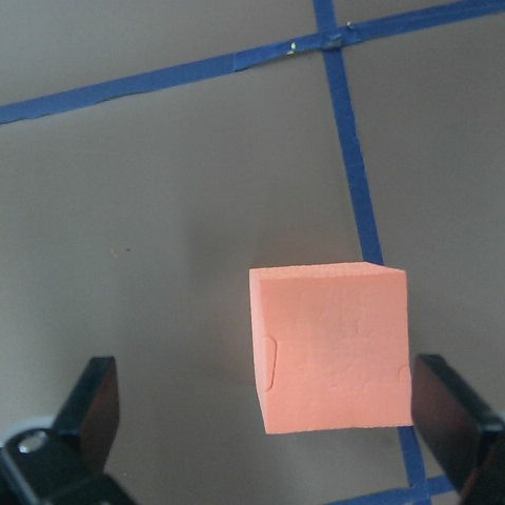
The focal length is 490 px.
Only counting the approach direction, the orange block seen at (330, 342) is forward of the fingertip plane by 3.2 centimetres.
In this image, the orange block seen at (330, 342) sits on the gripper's right.
